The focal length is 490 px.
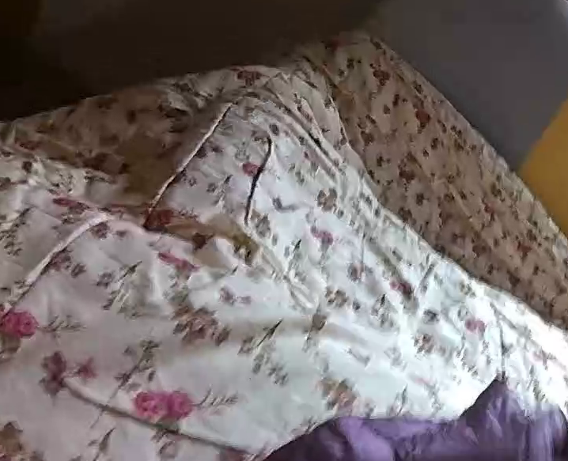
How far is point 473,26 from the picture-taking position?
752 millimetres

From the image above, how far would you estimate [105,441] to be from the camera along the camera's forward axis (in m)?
0.206

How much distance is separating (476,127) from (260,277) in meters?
0.568

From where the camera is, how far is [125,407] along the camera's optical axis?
0.729 feet

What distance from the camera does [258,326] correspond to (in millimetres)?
289

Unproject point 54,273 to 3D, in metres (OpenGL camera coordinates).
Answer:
(-0.135, -0.018, -0.264)

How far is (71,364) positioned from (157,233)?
0.174 metres

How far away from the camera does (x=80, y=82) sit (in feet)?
4.279

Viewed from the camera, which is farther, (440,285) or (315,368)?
(440,285)

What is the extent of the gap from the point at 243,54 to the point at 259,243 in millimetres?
862

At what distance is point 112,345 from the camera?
240 millimetres

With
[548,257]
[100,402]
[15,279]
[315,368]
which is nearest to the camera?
[100,402]

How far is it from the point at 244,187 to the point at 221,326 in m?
0.208

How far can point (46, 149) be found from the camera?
0.531 meters

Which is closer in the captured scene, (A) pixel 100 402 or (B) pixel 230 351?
(A) pixel 100 402

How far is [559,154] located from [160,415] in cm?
81.2

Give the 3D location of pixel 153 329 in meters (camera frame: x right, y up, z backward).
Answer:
(-0.072, -0.050, -0.256)

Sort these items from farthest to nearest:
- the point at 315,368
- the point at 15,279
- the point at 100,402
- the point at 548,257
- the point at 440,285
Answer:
the point at 548,257, the point at 440,285, the point at 315,368, the point at 15,279, the point at 100,402

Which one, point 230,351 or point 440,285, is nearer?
point 230,351

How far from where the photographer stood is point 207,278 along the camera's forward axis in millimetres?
311

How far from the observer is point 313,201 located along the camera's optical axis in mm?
521

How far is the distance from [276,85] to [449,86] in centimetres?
33.4

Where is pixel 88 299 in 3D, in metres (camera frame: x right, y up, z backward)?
(-0.111, -0.033, -0.259)
